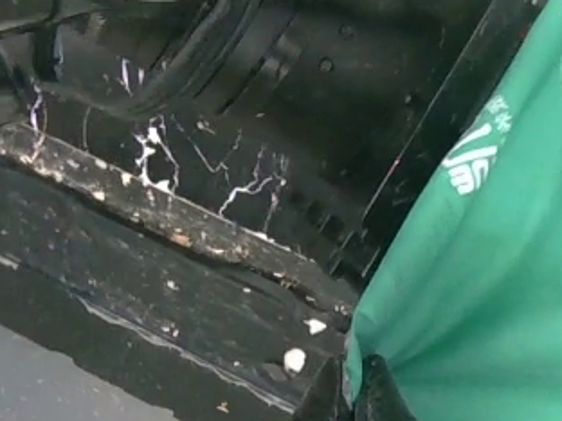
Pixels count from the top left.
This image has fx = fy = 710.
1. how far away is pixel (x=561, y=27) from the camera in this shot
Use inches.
6.7 in
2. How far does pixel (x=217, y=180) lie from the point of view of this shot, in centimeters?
41.3 cm
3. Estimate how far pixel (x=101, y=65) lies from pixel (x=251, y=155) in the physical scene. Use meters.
0.100 m
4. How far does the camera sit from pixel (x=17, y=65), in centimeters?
16.6 cm
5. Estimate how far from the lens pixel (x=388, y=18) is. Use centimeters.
18.0 cm
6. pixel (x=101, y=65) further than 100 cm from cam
no
